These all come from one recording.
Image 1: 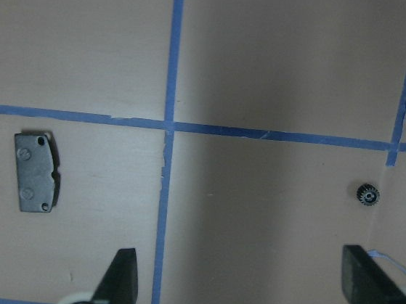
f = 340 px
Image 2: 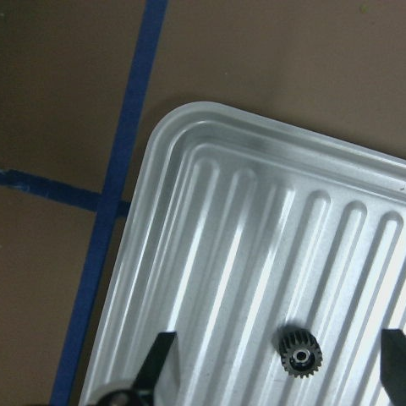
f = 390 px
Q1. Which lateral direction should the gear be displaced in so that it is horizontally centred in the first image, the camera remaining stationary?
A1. Left.

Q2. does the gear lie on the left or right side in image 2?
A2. Right.

